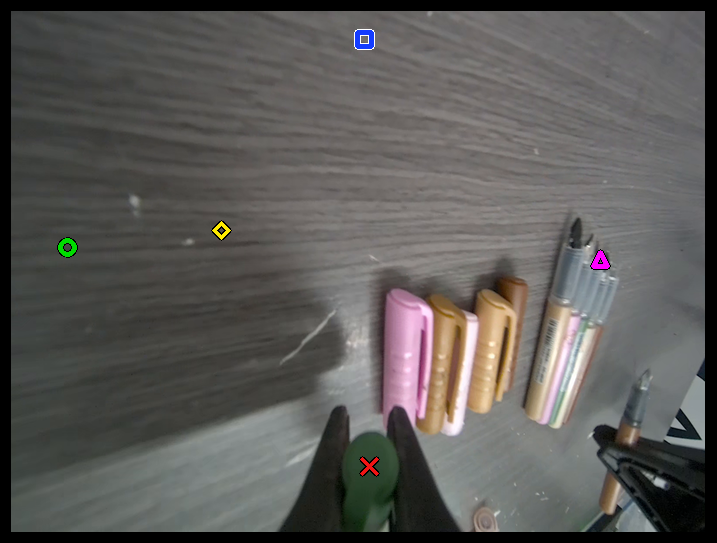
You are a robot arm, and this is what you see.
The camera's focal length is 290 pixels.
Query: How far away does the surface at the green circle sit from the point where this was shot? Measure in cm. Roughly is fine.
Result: 6 centimetres
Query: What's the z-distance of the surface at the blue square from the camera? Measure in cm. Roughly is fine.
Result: 7 centimetres
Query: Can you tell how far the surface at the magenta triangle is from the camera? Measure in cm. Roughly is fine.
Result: 17 centimetres
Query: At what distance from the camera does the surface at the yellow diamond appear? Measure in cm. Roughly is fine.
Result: 7 centimetres
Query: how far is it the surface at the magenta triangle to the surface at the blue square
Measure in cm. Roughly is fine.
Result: 19 centimetres
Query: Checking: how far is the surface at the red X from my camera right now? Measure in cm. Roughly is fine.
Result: 7 centimetres
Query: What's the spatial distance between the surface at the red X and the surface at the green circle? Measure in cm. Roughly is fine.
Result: 8 centimetres
